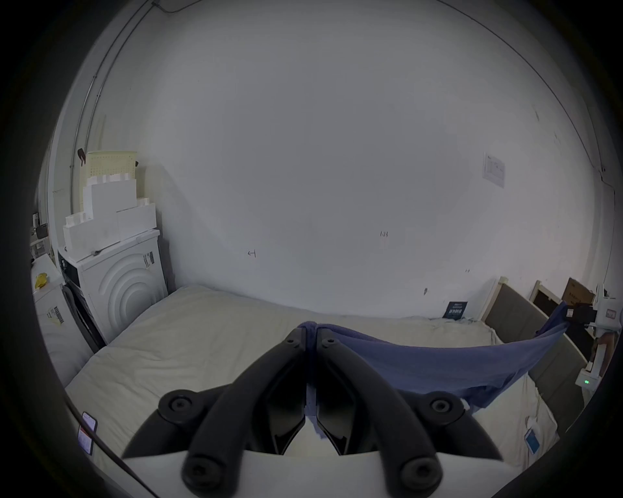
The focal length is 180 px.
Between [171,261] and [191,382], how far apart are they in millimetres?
900

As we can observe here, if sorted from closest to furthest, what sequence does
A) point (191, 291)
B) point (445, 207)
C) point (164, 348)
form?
1. point (164, 348)
2. point (445, 207)
3. point (191, 291)

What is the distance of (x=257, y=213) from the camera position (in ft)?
2.85

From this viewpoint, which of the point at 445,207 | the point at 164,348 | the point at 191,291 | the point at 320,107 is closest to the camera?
the point at 164,348

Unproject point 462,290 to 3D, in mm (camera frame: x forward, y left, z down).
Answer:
(887, -944, 254)

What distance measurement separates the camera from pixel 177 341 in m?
0.56

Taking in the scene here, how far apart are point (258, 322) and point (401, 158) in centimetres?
102.5

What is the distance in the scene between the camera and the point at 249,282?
0.99 meters

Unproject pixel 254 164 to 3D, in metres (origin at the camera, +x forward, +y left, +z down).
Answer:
(0.796, 0.276, -0.408)

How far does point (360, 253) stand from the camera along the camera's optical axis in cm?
88.0

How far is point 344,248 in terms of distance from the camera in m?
0.88

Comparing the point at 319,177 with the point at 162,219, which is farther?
the point at 162,219

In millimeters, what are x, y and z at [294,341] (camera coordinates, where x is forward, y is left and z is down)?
(92, 10, 50)

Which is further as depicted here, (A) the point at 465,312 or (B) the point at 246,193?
(A) the point at 465,312

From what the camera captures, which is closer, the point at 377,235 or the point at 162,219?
the point at 377,235

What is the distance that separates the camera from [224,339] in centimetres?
65.0

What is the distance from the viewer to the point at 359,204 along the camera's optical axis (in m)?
0.81

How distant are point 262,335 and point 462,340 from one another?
3.414ft

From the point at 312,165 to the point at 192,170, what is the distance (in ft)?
2.21

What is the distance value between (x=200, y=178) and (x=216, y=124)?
1.021ft

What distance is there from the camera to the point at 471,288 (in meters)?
0.88

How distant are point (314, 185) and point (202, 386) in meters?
0.91

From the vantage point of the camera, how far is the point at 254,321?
0.80m
